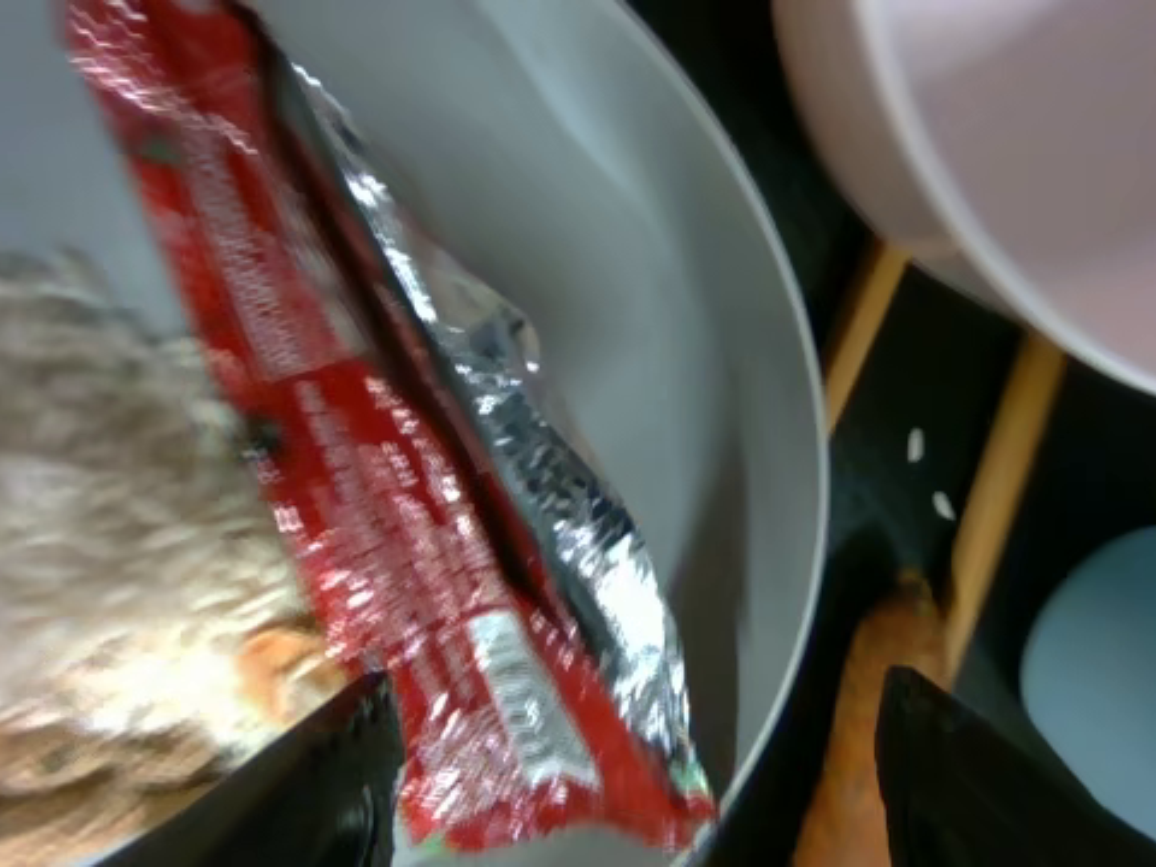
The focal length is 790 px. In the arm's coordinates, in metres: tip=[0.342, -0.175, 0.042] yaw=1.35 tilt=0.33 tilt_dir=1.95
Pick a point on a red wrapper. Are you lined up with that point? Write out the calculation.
Red wrapper: pixel (355, 482)
Spot straight below the gripper: (604, 640)
Gap right in the image ~ -0.032 m
Gap up in the image ~ 0.024 m
Image right, in the arm's axes = (cos(yaw), sin(yaw)) = (cos(1.35), sin(1.35)) = (0.219, 0.976)
Image up, in the arm's axes = (-sin(yaw), cos(yaw)) = (-0.976, 0.219)
Move = gap right * image right + gap up * image up = -0.032 * (0.219, 0.976) + 0.024 * (-0.976, 0.219) = (-0.030, -0.026) m
Goal = tip + move = (0.342, -0.175) + (-0.030, -0.026) = (0.312, -0.201) m
Distance to move = sqrt((-0.030)**2 + (-0.026)**2) = 0.040 m
Lined up (within 0.02 m)? 0.040 >= 0.02, so no
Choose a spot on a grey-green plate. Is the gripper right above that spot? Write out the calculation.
Grey-green plate: pixel (769, 482)
Spot straight below the gripper: (604, 640)
Gap right in the image ~ 0.031 m
Gap up in the image ~ 0.016 m
Image right, in the arm's axes = (cos(yaw), sin(yaw)) = (cos(1.35), sin(1.35)) = (0.219, 0.976)
Image up, in the arm's axes = (-sin(yaw), cos(yaw)) = (-0.976, 0.219)
Move = gap right * image right + gap up * image up = 0.031 * (0.219, 0.976) + 0.016 * (-0.976, 0.219) = (-0.009, 0.034) m
Goal = tip + move = (0.342, -0.175) + (-0.009, 0.034) = (0.333, -0.141) m
Distance to move = sqrt((-0.009)**2 + 0.034**2) = 0.035 m
Lined up (within 0.02 m)? 0.035 >= 0.02, so no
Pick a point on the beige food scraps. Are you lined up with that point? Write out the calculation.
Beige food scraps: pixel (18, 504)
Spot straight below the gripper: (604, 640)
Gap right in the image ~ -0.073 m
Gap up in the image ~ 0.021 m
Image right, in the arm's axes = (cos(yaw), sin(yaw)) = (cos(1.35), sin(1.35)) = (0.219, 0.976)
Image up, in the arm's axes = (-sin(yaw), cos(yaw)) = (-0.976, 0.219)
Move = gap right * image right + gap up * image up = -0.073 * (0.219, 0.976) + 0.021 * (-0.976, 0.219) = (-0.036, -0.067) m
Goal = tip + move = (0.342, -0.175) + (-0.036, -0.067) = (0.306, -0.242) m
Distance to move = sqrt((-0.036)**2 + (-0.067)**2) = 0.076 m
Lined up (within 0.02 m)? 0.076 >= 0.02, so no
